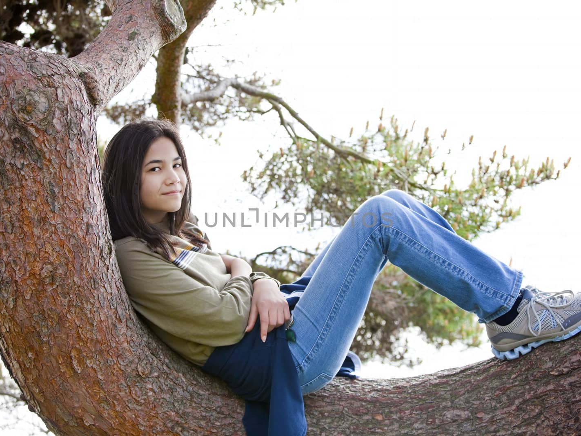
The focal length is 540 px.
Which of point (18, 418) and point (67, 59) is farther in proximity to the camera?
point (18, 418)

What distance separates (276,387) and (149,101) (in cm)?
309

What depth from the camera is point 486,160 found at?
357cm

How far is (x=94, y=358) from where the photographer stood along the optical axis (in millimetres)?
1525

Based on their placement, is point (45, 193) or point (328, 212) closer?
point (45, 193)

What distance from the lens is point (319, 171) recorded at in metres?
4.19

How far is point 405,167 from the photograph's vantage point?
148 inches

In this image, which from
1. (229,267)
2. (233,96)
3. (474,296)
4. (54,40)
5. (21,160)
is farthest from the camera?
(233,96)

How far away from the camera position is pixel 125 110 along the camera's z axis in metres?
4.22

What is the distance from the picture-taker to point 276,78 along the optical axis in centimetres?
456

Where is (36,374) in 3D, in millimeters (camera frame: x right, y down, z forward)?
(-712, 440, 1520)

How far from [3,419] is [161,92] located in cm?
257

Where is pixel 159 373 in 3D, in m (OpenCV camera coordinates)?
(-0.40, 0.48, 1.66)

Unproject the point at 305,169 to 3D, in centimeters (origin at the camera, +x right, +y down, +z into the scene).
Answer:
(12, -38, 422)

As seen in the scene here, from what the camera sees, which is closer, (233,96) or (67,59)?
(67,59)

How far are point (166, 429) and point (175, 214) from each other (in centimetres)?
77

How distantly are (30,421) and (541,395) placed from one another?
11.6ft

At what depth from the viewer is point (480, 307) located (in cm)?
172

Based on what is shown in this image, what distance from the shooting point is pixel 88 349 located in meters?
1.51

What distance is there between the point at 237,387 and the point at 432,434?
25.9 inches

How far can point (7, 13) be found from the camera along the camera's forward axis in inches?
138

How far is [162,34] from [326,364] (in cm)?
137

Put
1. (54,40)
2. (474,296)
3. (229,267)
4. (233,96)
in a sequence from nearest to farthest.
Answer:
(474,296), (229,267), (54,40), (233,96)
